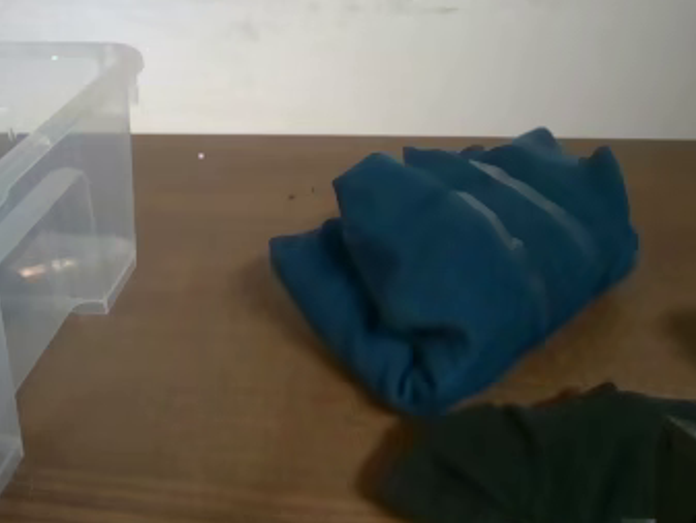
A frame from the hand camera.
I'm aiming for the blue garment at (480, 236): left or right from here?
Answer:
Right
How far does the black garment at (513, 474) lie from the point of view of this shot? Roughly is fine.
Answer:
Roughly 25 centimetres
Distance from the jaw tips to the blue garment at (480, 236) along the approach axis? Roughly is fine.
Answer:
Roughly 20 centimetres
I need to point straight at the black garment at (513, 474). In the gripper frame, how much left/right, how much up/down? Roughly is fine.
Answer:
9 centimetres right, then 12 centimetres down
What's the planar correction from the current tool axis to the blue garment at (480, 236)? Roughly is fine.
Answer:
9 centimetres right, then 6 centimetres down
